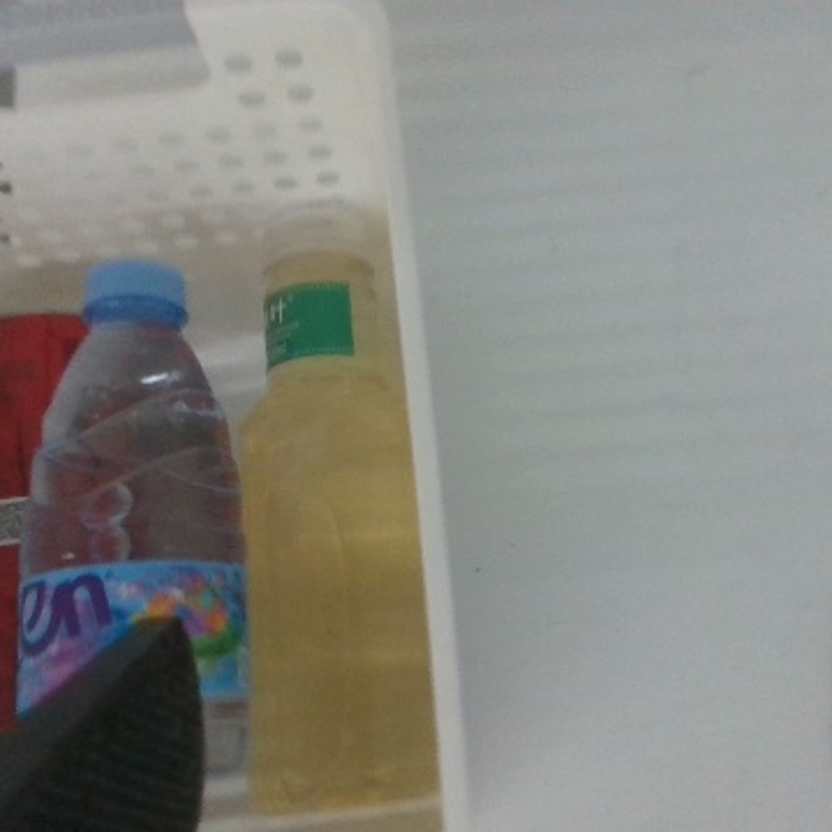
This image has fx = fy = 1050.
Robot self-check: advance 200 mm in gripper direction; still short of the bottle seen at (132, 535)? No
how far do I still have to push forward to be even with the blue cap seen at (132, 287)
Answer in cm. 22.2 cm.
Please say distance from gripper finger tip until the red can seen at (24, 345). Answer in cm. 30.8 cm away.
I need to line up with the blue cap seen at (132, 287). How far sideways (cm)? 11.7 cm to the left, approximately.
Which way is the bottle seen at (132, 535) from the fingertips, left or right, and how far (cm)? Around 10.4 cm to the left.
